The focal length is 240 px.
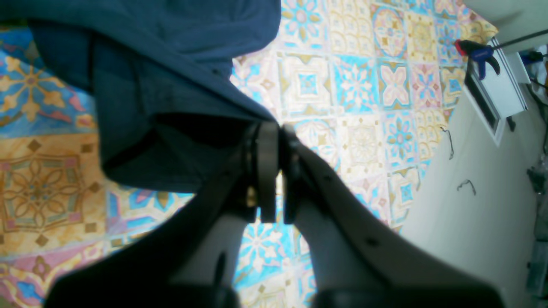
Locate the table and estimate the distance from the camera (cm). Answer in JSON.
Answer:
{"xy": [363, 86], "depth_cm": 35.9}

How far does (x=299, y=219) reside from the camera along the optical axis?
3.76 inches

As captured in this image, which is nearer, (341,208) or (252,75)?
(341,208)

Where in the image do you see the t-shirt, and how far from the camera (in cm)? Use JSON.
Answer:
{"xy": [171, 64], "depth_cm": 19.5}

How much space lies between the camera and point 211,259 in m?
0.063

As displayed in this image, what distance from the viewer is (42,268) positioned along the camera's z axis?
18.0cm

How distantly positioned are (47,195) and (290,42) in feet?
0.959

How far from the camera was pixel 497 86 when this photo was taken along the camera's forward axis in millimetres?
541

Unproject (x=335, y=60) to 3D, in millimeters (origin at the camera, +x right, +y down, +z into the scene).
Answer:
(87, -135, 335)

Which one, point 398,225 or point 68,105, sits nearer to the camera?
point 68,105

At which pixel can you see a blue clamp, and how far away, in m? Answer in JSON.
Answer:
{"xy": [479, 53], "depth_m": 0.493}

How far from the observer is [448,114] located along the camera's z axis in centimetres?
46.4

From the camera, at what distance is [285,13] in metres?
0.300

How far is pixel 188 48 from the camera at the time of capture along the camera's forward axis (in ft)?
0.740

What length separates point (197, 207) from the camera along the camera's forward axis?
6.9cm

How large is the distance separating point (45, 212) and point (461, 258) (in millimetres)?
646

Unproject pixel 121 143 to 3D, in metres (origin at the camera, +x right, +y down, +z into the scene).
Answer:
(-0.124, -0.009, 0.190)

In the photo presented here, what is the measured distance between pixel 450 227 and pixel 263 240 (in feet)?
1.311

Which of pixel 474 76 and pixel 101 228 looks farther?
pixel 474 76

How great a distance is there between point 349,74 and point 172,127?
0.263 m
